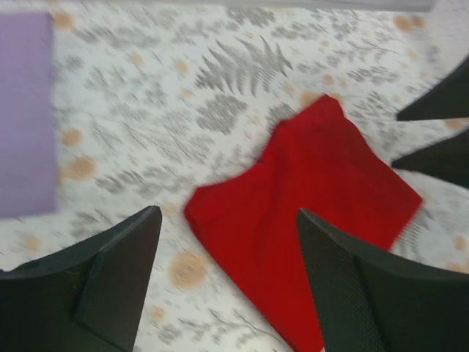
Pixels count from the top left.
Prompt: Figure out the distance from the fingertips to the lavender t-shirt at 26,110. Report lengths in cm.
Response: I'd put it at 27.0 cm.

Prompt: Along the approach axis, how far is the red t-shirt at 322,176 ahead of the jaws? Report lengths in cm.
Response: 15.4 cm ahead.

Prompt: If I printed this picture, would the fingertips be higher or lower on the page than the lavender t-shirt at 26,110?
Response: In the picture, the fingertips appear lower than the lavender t-shirt at 26,110.

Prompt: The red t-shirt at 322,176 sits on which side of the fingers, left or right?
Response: Hmm, right.

